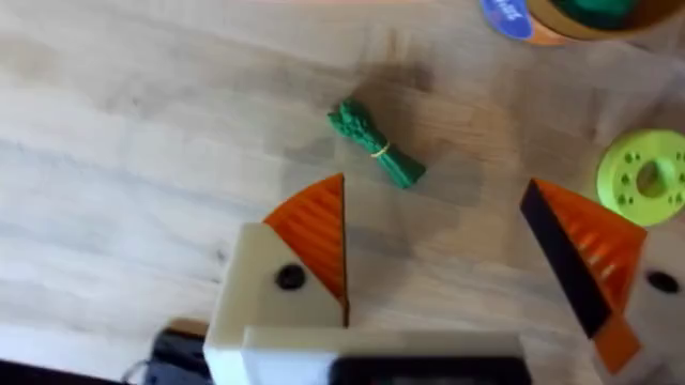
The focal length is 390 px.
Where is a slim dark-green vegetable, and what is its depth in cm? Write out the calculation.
Pixel: (350, 119)
Opposite edges: (338, 106), (414, 182)
Apparent span = √((414 - 338)² + (182 - 106)²) = 107 px
Actual span ≈ 9.7 cm
Depth = focal length × actual span / apparent span = 390 × 9.7 / 107 = 35.4 cm
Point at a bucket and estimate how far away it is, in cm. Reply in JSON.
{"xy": [529, 20], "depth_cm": 30.8}
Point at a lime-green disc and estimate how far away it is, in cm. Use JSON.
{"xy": [640, 172], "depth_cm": 37.7}
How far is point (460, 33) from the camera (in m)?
0.364
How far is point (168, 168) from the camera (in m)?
0.354
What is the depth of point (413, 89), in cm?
36.5
